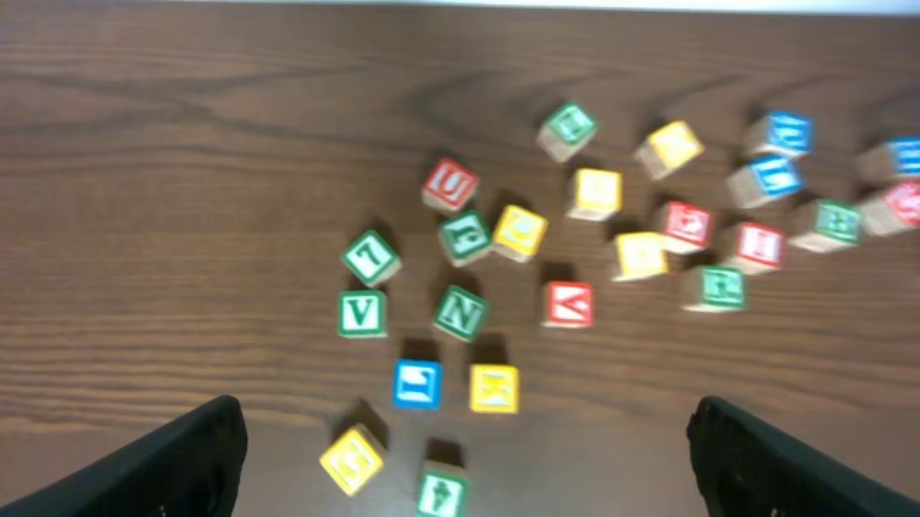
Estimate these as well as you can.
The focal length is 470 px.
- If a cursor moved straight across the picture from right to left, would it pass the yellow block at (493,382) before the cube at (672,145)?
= no
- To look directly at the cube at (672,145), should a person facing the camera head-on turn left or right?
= left
